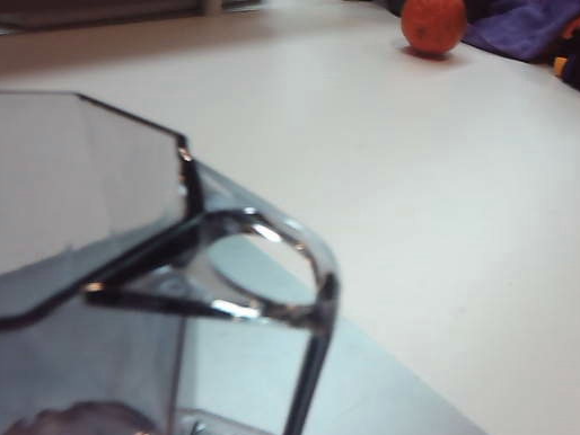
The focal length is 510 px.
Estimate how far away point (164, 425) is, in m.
0.168
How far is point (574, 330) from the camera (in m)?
0.271
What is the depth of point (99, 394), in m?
0.172
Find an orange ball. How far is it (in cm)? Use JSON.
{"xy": [432, 21], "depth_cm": 58.5}
